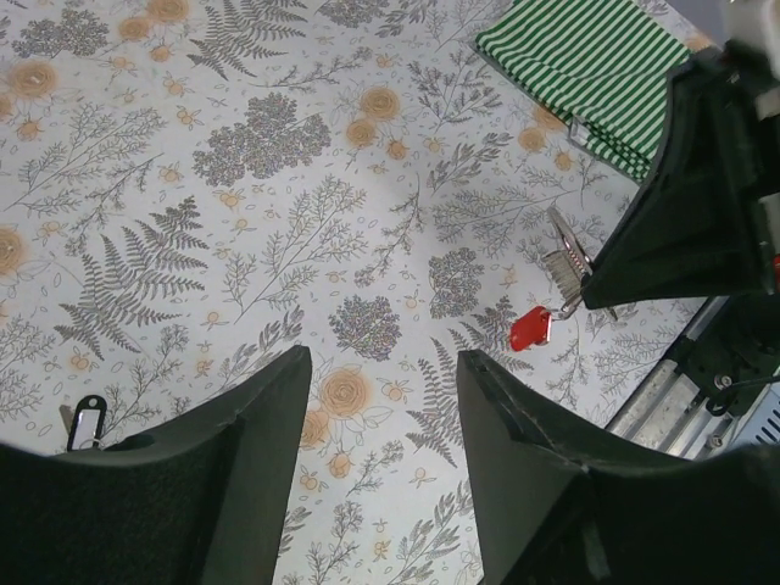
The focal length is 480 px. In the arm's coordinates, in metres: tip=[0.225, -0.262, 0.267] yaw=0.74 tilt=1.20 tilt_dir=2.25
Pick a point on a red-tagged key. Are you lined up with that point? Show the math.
Red-tagged key: pixel (531, 328)
Spot straight below the gripper: (339, 416)
Gap right in the image ≈ 0.145 m
Gap up in the image ≈ 0.064 m
Image right, in the arm's axes = (cos(yaw), sin(yaw)) = (cos(0.74), sin(0.74)) = (0.738, 0.674)
Image up, in the arm's axes = (-sin(yaw), cos(yaw)) = (-0.674, 0.738)
Move = gap right × image right + gap up × image up = 0.145 × (0.738, 0.674) + 0.064 × (-0.674, 0.738) = (0.064, 0.145) m
Target = tip + move = (0.225, -0.262) + (0.064, 0.145) = (0.289, -0.117) m
Length of the move = √(0.064² + 0.145²) = 0.158 m
Lined up (within 0.02 m)? 0.158 ≥ 0.02, so no
